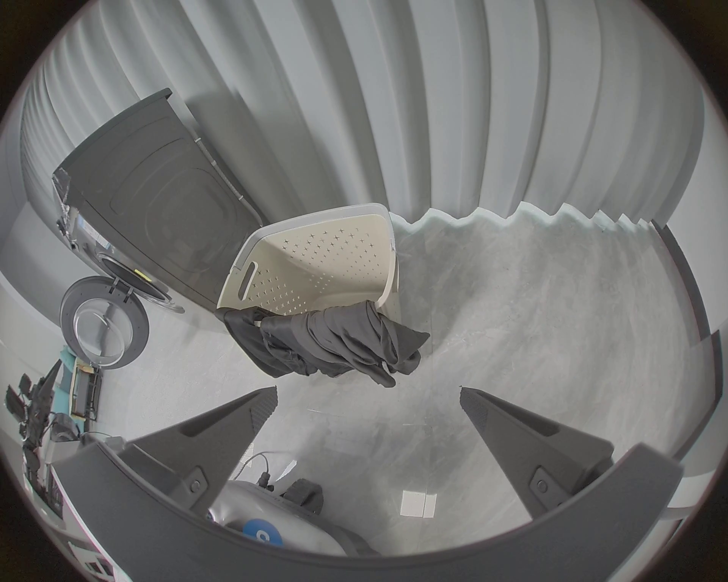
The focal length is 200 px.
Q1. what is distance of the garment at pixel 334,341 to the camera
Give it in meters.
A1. I'd say 0.309 meters.

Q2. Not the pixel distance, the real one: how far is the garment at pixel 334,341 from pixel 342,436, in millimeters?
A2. It comes to 392 millimeters.

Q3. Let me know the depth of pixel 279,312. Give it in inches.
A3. I'd say 22.5 inches.

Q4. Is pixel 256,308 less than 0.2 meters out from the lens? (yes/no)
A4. no

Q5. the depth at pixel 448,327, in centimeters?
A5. Approximately 57.8 centimeters.

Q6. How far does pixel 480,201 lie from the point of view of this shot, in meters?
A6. About 0.706 meters from the camera.

